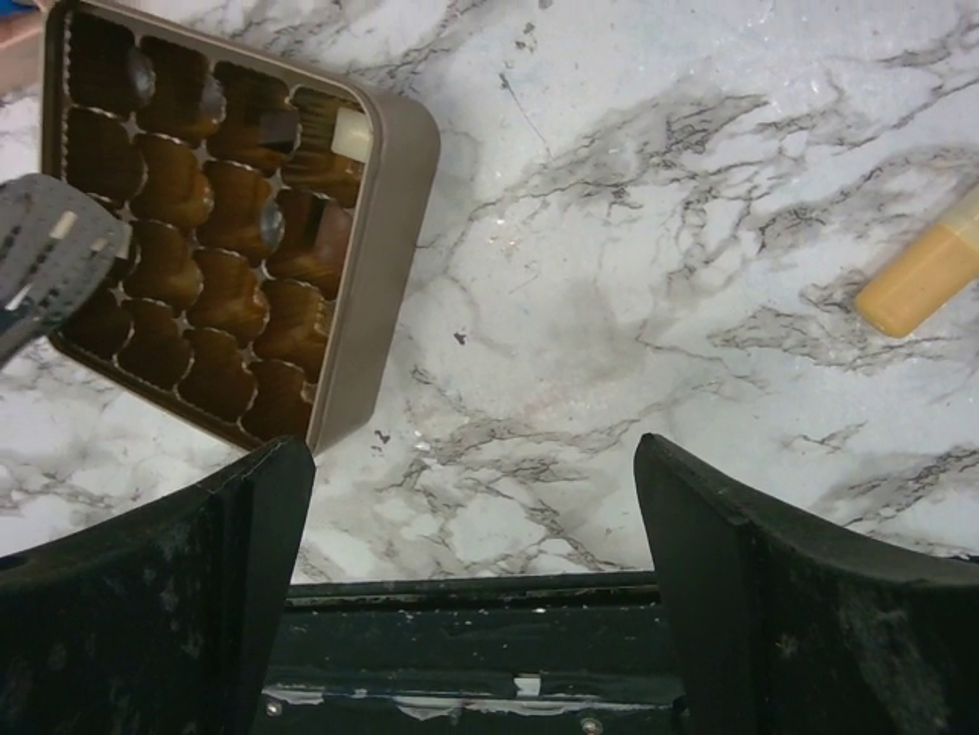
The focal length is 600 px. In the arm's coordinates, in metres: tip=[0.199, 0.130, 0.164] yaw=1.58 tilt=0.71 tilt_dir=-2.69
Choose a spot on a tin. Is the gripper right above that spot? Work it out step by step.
Tin: pixel (374, 293)
Going straight down, the gripper lands at: (595, 340)
Error right in the image ≈ -0.100 m
Error up in the image ≈ 0.025 m
Image right, in the arm's axes = (cos(yaw), sin(yaw)) = (cos(1.58), sin(1.58)) = (-0.009, 1.000)
Image up, in the arm's axes = (-sin(yaw), cos(yaw)) = (-1.000, -0.009)
Move = error right × image right + error up × image up = -0.100 × (-0.009, 1.000) + 0.025 × (-1.000, -0.009) = (-0.024, -0.100) m
Target = tip + move = (0.199, 0.130) + (-0.024, -0.100) = (0.175, 0.030) m
Length of the move = √((-0.024)² + (-0.100)²) = 0.103 m
Lined up (within 0.02 m)? 0.103 ≥ 0.02, so no
